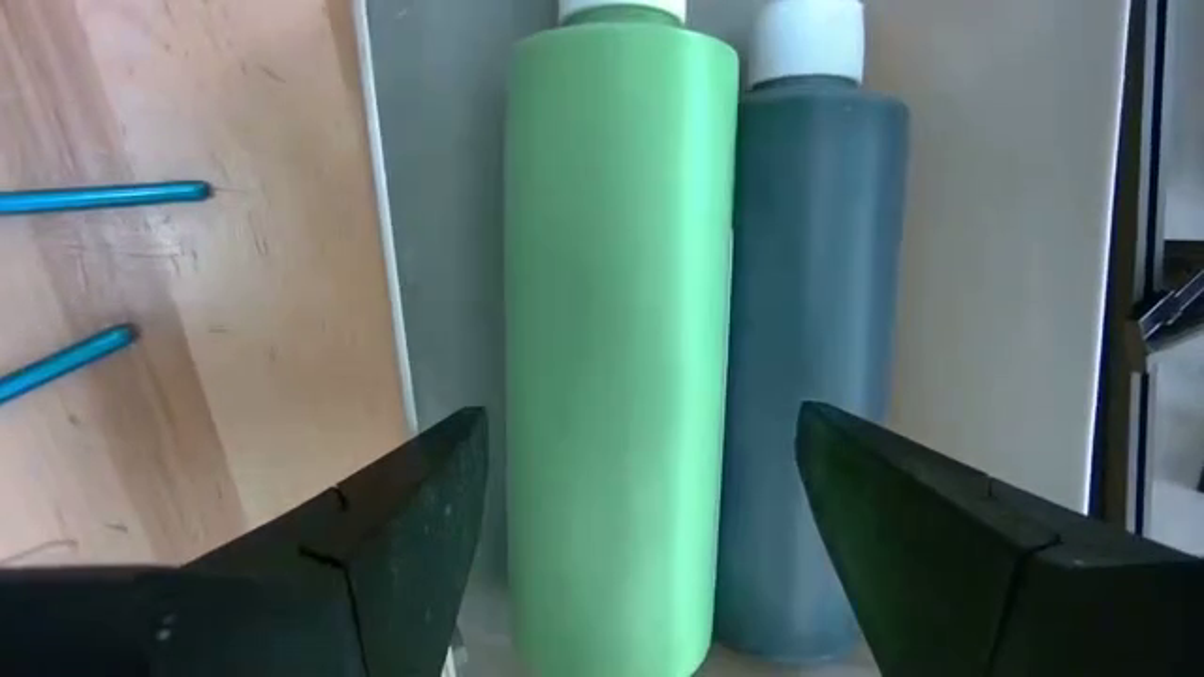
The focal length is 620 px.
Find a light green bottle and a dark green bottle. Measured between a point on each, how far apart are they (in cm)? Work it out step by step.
Light green bottle: pixel (617, 322), depth ~ 11.3 cm
Dark green bottle: pixel (811, 339), depth ~ 13.2 cm
Offset in the image plane ~ 4.2 cm
Depth offset = 13.2 - 11.3 = 1.9 cm
Distance = sqrt(offset in the image plane**2 + depth offset**2) = sqrt(4.2**2 + 1.9**2) = 4.6 cm
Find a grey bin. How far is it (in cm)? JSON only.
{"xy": [1009, 224], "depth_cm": 13.5}
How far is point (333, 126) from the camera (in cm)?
13.7
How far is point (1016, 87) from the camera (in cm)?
13.1
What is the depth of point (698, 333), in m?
0.118
